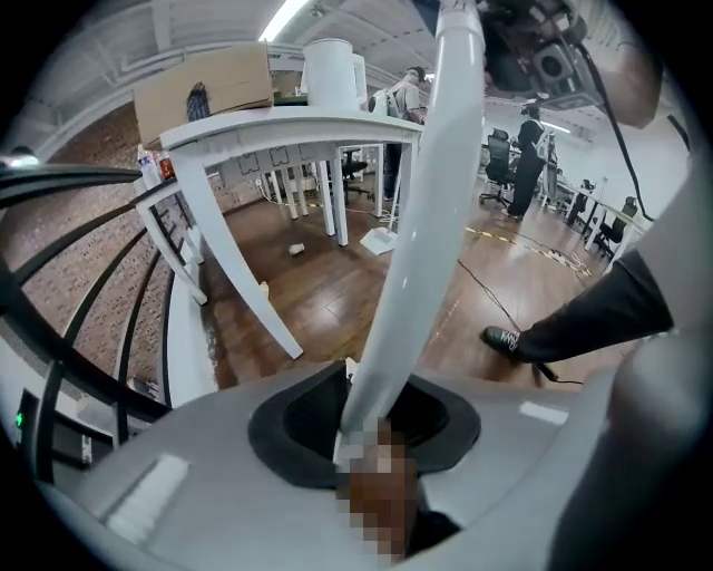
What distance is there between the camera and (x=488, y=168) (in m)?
1.922

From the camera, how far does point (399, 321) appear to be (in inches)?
2.56

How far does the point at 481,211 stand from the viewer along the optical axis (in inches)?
73.71

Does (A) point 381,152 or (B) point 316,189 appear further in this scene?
(B) point 316,189

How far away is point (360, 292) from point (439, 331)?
1.457 ft

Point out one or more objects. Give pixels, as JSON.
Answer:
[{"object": "white pole", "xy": [429, 223]}]

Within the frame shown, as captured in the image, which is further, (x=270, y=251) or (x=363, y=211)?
(x=363, y=211)

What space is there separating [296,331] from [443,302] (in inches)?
29.62

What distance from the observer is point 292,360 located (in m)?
0.640

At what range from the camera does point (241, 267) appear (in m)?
0.342

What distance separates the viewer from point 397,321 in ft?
0.214

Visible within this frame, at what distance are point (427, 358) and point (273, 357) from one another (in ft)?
2.128

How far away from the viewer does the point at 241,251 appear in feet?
4.514

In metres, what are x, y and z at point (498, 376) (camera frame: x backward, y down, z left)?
(-0.508, 0.395, -0.575)

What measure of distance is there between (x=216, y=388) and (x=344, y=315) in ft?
2.240

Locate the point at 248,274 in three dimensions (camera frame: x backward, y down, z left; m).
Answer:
(-0.367, -0.012, 0.263)

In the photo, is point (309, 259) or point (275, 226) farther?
point (275, 226)

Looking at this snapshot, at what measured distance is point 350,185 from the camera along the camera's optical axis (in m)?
2.956
